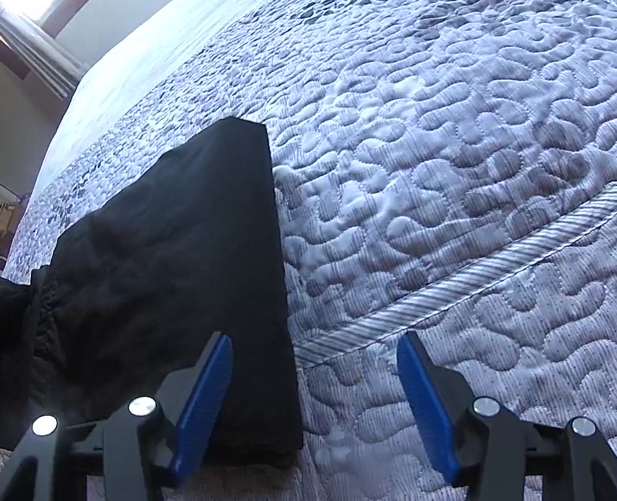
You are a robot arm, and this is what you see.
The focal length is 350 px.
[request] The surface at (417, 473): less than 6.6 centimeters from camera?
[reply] no
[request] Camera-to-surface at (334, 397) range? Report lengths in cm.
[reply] approximately 18.1 centimeters
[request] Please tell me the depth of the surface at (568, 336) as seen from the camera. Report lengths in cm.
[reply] approximately 13.1 centimeters
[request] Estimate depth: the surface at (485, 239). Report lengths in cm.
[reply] approximately 17.4 centimeters
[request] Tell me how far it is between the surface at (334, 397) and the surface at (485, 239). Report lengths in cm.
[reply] approximately 11.9 centimeters
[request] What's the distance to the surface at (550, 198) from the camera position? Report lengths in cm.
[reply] approximately 16.1 centimeters
